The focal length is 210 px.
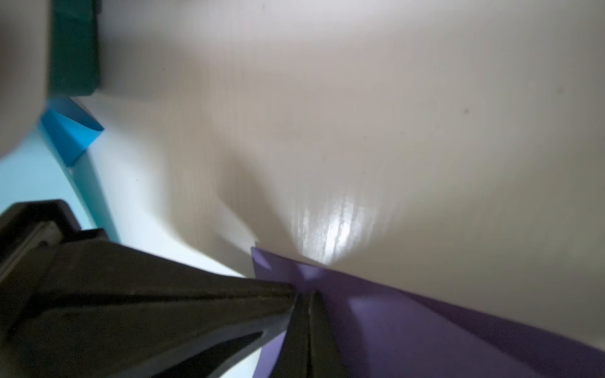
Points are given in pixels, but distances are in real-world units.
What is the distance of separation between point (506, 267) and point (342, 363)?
0.171 feet

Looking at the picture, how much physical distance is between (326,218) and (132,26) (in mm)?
122

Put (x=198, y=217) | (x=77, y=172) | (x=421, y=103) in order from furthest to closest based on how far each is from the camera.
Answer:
(x=77, y=172) > (x=198, y=217) > (x=421, y=103)

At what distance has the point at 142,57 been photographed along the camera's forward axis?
101 millimetres

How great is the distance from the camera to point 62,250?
7.0 centimetres

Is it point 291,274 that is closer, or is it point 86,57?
point 291,274

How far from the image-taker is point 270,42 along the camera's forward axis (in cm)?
6.9

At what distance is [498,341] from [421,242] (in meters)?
0.032

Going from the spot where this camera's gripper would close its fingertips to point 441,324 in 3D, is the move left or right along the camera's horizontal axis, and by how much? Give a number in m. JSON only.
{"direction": "right", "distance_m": 0.042}

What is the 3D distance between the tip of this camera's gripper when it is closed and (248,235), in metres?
0.040

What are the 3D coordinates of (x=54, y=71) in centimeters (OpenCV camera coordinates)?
(-12.5, -5.4, 10.6)

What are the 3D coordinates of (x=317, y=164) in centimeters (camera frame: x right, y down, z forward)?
(0.5, -0.7, 7.4)

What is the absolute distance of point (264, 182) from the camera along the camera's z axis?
8.6cm

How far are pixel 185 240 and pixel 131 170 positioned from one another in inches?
2.22

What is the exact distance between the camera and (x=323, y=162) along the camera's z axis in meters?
0.073

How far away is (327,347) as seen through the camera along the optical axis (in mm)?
66

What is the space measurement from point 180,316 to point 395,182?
0.075 meters

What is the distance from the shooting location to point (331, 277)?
0.271 feet

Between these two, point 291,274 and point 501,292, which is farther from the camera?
point 291,274

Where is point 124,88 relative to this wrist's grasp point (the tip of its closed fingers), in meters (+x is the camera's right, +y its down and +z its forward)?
(-0.098, -0.100, 0.020)

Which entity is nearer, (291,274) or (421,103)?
(421,103)

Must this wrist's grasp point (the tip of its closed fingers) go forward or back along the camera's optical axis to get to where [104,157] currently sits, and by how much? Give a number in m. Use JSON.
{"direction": "forward", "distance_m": 0.053}

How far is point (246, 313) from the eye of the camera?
73mm

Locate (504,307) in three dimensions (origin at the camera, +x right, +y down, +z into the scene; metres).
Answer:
(0.057, 0.032, 0.060)

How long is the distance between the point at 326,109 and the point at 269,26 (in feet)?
0.101

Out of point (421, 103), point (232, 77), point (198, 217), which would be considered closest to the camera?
point (421, 103)

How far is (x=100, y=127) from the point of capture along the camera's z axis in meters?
0.140
